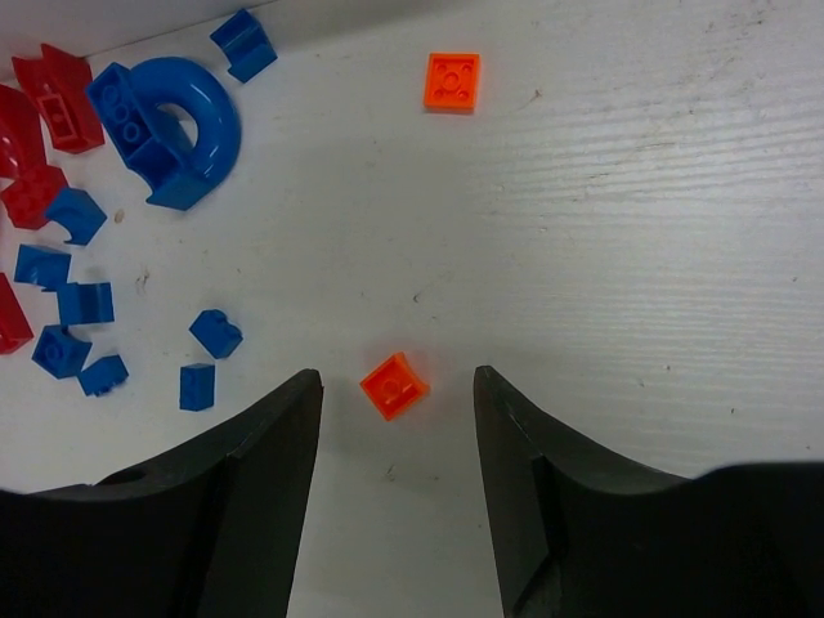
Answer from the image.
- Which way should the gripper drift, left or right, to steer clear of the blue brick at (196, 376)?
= right
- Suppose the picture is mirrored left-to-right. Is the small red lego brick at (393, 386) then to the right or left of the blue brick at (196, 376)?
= left
